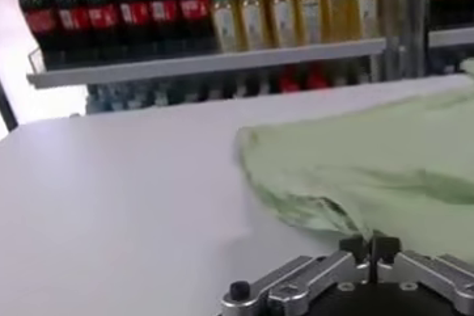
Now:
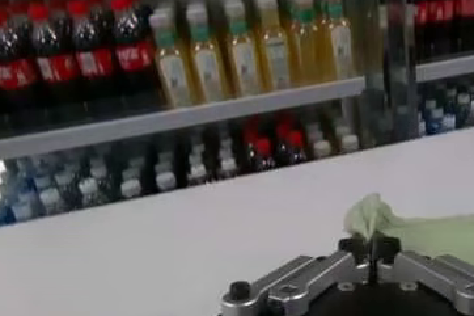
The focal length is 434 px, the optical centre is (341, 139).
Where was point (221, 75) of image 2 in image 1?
[264, 28]
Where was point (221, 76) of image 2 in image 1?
[264, 29]
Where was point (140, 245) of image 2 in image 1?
[190, 127]
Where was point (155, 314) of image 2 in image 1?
[196, 158]
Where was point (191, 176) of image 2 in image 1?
hidden
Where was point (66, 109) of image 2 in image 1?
[139, 47]
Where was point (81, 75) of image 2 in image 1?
[153, 20]
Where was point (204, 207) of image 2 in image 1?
[233, 110]
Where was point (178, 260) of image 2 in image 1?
[213, 135]
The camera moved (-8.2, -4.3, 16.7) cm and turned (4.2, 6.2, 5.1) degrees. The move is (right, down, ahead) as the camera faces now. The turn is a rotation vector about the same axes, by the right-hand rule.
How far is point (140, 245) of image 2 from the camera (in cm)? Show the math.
Same point in image 1: (190, 127)
Lens distortion: small
With the camera's turn undone = (190, 127) rotated by (-4.2, -6.2, -5.1) degrees = (136, 175)
Shift in y = 175 - 245 = -70 px
Pixels from centre = 175 - 139 = 36 px
Depth = (focal length * move down - pixels from centre * move ahead) / shift = (434 * (-4.3) - 36 * 16.7) / (-70) = (-1866.2 - 601.2) / (-70) = -2467.4 / (-70) = 35.2 cm
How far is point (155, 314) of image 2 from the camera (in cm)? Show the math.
Same point in image 1: (196, 158)
Lens distortion: small
With the camera's turn undone = (196, 158) rotated by (-4.2, -6.2, -5.1) degrees = (144, 207)
Shift in y = 207 - 314 = -107 px
Pixels from centre = 207 - 139 = 68 px
Depth = (focal length * move down - pixels from centre * move ahead) / shift = (434 * (-4.3) - 68 * 16.7) / (-107) = (-1866.2 - 1135.6) / (-107) = -3001.8 / (-107) = 28.1 cm
